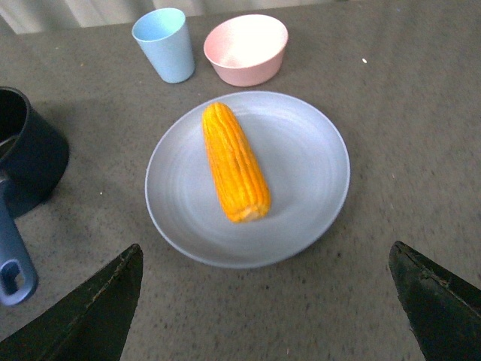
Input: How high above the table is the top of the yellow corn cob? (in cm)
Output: Its top is 5.2 centimetres up.
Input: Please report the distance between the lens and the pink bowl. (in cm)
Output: The depth is 46.4 centimetres.
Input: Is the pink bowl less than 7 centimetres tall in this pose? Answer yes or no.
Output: Yes.
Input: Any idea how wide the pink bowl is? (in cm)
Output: 11.4 centimetres or so.
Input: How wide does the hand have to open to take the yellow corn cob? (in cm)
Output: It's about 4.8 centimetres across.
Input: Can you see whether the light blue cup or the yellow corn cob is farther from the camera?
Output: The light blue cup is further.
